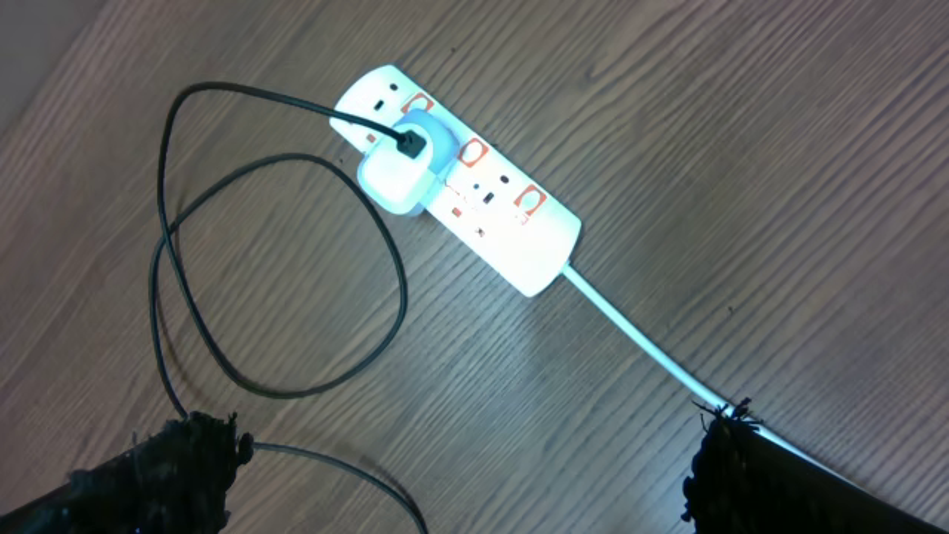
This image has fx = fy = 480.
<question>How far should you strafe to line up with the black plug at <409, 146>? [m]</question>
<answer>Left by 0.040 m</answer>
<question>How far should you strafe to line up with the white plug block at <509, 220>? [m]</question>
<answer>Right by 0.026 m</answer>
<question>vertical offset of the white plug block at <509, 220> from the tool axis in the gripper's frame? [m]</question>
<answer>Down by 0.041 m</answer>
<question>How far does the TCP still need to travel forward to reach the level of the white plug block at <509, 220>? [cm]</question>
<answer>24.8 cm</answer>
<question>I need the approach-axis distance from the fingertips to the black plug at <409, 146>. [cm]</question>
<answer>23.6 cm</answer>
